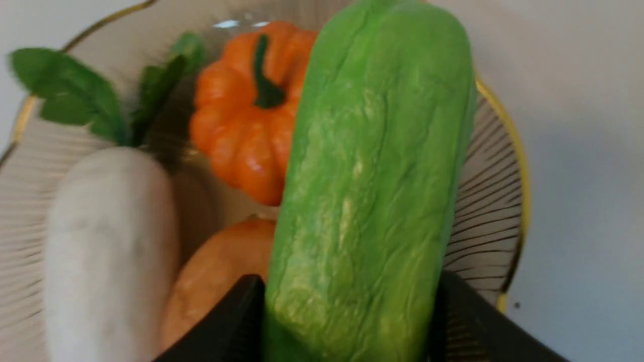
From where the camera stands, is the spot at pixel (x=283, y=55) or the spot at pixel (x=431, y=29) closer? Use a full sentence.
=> Of the spot at pixel (x=283, y=55) and the spot at pixel (x=431, y=29), nearest the camera position is the spot at pixel (x=431, y=29).
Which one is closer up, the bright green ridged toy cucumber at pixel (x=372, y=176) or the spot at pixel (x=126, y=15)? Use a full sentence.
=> Depth-wise, of the bright green ridged toy cucumber at pixel (x=372, y=176) and the spot at pixel (x=126, y=15), the nearer is the bright green ridged toy cucumber at pixel (x=372, y=176).
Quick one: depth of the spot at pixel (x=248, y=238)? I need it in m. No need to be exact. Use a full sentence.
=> The estimated depth of the spot at pixel (x=248, y=238) from the camera is 0.18 meters.
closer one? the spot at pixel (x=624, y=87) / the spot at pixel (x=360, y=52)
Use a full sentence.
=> Of the spot at pixel (x=624, y=87) and the spot at pixel (x=360, y=52), the lower depth value goes to the spot at pixel (x=360, y=52).
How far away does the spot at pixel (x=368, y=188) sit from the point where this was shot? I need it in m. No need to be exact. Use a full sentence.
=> The distance from the camera to the spot at pixel (x=368, y=188) is 0.09 meters.
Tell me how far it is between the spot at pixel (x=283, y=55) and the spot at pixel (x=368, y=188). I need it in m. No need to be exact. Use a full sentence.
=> distance from the spot at pixel (x=283, y=55) to the spot at pixel (x=368, y=188) is roughly 0.12 meters
